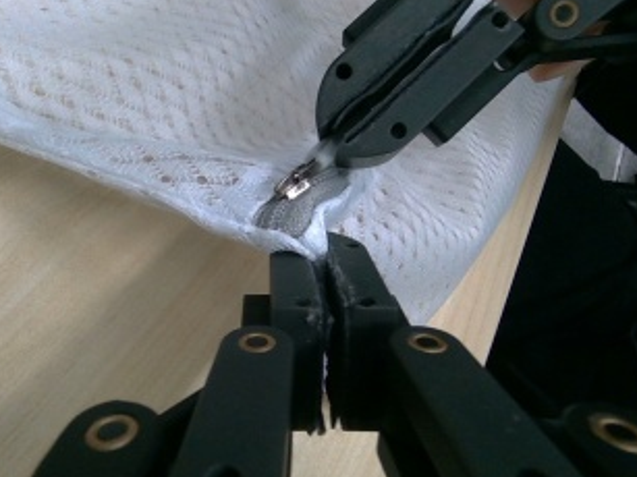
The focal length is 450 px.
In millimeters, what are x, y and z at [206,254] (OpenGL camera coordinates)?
(-35, -5, -138)

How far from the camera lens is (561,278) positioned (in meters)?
0.326

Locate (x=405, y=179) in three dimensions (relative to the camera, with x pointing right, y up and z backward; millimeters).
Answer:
(35, 24, -188)

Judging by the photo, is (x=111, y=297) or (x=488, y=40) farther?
(x=111, y=297)

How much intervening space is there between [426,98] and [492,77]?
0.017m

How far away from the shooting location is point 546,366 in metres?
0.311

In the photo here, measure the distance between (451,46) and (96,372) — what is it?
11.2 cm

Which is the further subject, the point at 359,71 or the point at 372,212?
the point at 372,212

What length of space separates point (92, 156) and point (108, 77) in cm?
3.4

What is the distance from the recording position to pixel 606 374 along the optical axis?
30.1 cm

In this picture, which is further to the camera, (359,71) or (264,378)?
(359,71)

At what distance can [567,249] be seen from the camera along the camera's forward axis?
0.334 metres

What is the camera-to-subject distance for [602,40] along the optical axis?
3.86 inches

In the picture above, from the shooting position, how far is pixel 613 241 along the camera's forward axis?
13.49 inches

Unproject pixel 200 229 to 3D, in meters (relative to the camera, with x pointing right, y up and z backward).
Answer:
(-0.038, 0.003, -0.140)

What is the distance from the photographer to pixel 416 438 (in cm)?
6.6

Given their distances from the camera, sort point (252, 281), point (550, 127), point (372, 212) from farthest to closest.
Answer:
point (550, 127), point (372, 212), point (252, 281)

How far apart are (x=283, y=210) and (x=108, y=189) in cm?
6.3

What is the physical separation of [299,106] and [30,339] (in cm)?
12.0

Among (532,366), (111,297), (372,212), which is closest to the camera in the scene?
(111,297)

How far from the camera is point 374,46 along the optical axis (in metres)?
0.092

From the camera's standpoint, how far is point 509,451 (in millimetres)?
51

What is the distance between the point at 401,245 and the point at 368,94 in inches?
3.30
